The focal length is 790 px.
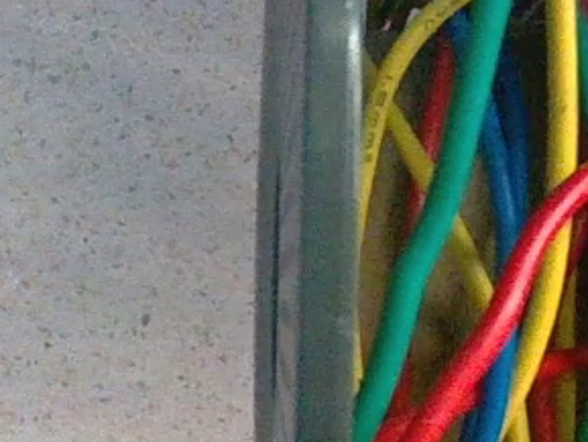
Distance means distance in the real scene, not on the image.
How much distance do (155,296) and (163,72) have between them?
0.095 metres

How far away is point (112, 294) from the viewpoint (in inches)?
13.03

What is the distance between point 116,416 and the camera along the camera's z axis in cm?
32.8

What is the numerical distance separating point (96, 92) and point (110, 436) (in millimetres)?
144

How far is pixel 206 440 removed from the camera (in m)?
0.340

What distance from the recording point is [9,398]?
315 millimetres

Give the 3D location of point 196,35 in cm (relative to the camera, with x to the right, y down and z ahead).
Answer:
(-4.2, -7.9, 34.9)

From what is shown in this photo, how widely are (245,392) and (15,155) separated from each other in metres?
0.138

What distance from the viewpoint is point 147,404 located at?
333 mm

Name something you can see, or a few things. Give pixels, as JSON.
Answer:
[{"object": "cables", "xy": [558, 314]}]

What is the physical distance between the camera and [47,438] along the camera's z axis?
318 millimetres

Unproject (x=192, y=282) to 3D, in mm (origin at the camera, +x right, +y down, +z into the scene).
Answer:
(-44, 27, 342)

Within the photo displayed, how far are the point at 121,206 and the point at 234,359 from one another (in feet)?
0.269

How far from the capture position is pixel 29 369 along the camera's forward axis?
0.318 m

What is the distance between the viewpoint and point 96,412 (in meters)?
0.325
